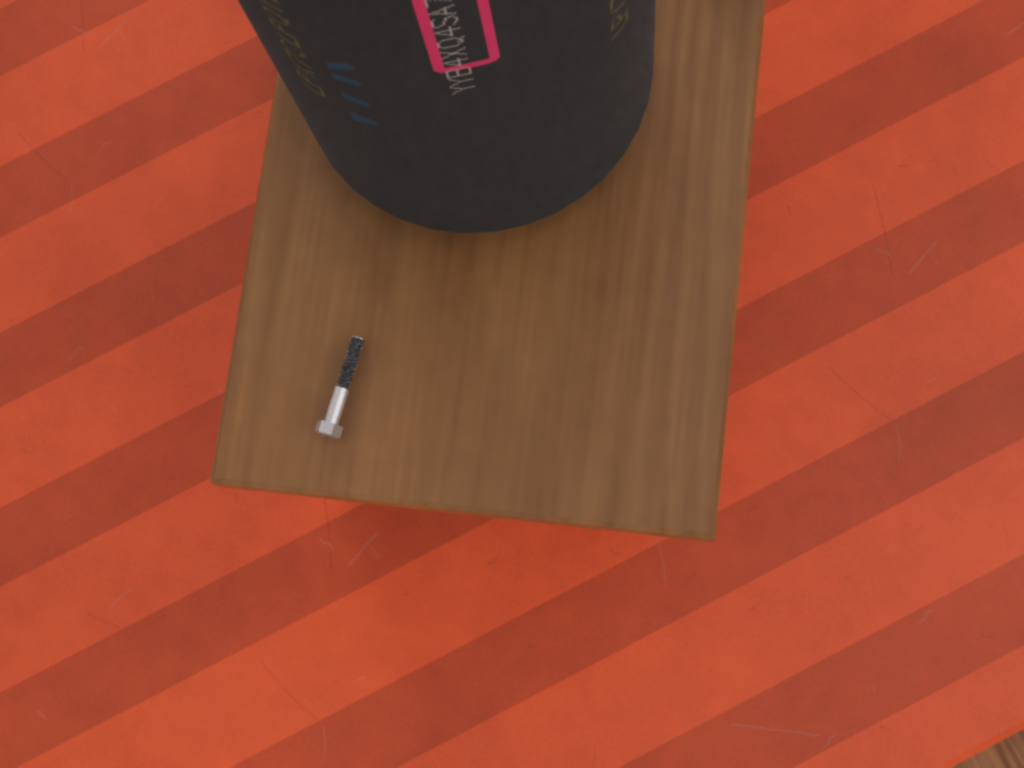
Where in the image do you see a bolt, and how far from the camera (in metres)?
(341, 391), 0.293 metres

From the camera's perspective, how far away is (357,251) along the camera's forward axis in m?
0.303

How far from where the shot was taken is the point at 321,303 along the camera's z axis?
0.301 m

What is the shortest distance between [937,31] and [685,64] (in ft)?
0.453

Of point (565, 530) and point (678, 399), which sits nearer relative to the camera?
point (678, 399)

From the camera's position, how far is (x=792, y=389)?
15.47 inches

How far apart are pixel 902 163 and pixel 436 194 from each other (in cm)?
17.9

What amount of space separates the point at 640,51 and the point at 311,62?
6.5cm

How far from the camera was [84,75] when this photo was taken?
429 millimetres

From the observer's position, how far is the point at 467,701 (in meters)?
0.382

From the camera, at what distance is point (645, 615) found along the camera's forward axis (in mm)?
383

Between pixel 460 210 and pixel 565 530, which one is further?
pixel 565 530

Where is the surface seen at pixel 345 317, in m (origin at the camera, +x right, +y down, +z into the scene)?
(-0.034, -0.014, 0.300)

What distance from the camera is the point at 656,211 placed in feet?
0.982

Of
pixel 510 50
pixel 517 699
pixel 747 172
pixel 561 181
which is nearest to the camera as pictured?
pixel 510 50

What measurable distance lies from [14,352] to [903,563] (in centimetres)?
24.9

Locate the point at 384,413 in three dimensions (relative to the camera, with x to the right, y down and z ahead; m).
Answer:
(-0.026, 0.006, 0.295)

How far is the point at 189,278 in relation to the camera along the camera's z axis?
41.3 cm
